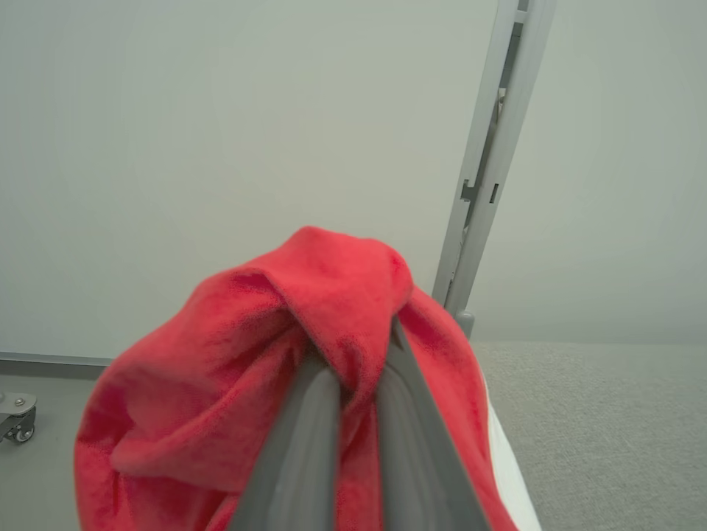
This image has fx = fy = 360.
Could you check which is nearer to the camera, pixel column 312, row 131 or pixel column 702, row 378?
pixel column 702, row 378
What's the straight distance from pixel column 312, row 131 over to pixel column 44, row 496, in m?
0.726
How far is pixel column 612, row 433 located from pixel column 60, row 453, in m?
0.830
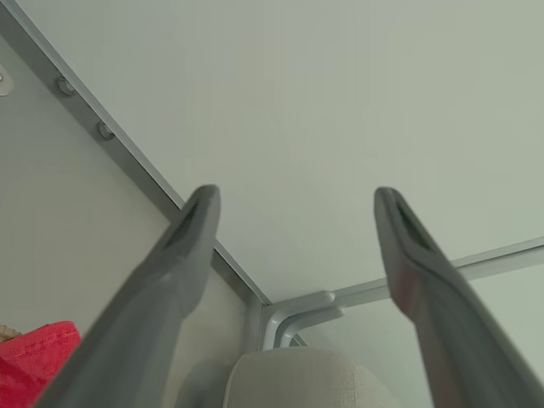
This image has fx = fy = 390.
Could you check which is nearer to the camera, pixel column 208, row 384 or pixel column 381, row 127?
pixel column 381, row 127
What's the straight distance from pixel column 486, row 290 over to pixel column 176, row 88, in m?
0.807
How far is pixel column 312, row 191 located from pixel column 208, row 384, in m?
0.448
